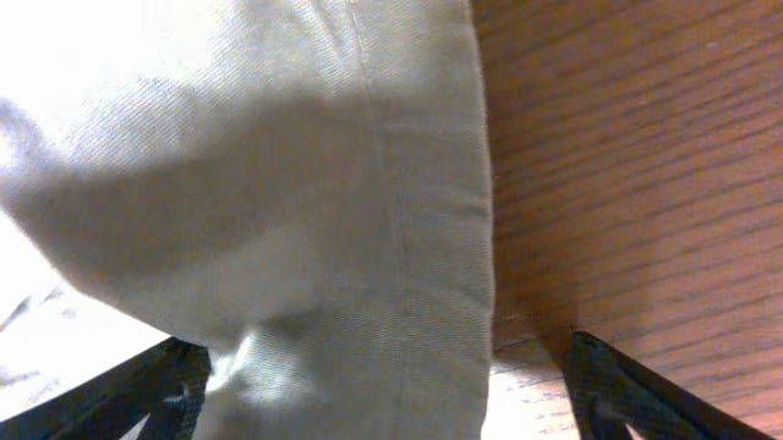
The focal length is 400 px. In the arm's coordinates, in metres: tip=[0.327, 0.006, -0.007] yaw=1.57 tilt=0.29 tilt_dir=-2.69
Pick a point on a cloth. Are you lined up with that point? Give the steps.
Cloth: pixel (246, 191)
Going straight down, the gripper lands at: (388, 359)
Gap right in the picture ~ -0.033 m
Gap up in the picture ~ 0.040 m
Picture right, in the arm's axes = (cos(yaw), sin(yaw)) = (cos(1.57), sin(1.57)) = (0.001, 1.000)
Picture up, in the arm's axes = (-sin(yaw), cos(yaw)) = (-1.000, 0.001)
Move = gap right * picture right + gap up * picture up = -0.033 * (0.001, 1.000) + 0.040 * (-1.000, 0.001) = (-0.040, -0.033) m
New position = tip + move = (0.327, 0.006) + (-0.040, -0.033) = (0.287, -0.027) m
Length of the move = sqrt((-0.040)**2 + (-0.033)**2) = 0.052 m
Lined up (within 0.02 m)? 0.052 >= 0.02, so no
